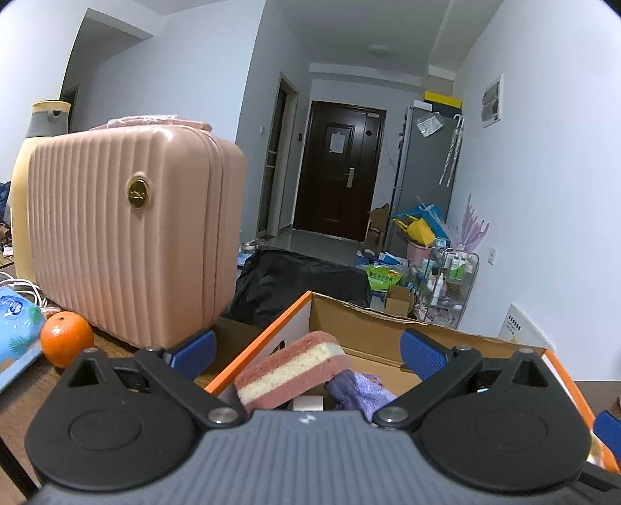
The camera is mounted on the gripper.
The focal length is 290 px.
**Question:** What distance is the spot at <533, 343> from the camera at?
**Answer:** 2.7 ft

**Question:** The spot at <266, 190> and the spot at <240, 23>: which of them is farther from the lens?
**Answer:** the spot at <266, 190>

**Question:** What's the z-distance of the spot at <504, 333> from the camera?
**Answer:** 3.5 ft

